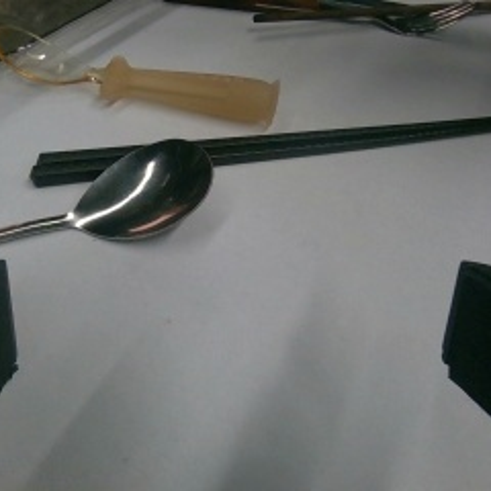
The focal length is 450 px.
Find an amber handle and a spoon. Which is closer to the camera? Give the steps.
Amber handle: at (232, 97), depth ≈ 19.7 cm
Spoon: at (150, 189), depth ≈ 15.5 cm
Depths: 15.5 < 19.7
Answer: spoon
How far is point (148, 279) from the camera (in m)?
0.149
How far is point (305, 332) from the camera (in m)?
0.145
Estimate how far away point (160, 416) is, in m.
0.123
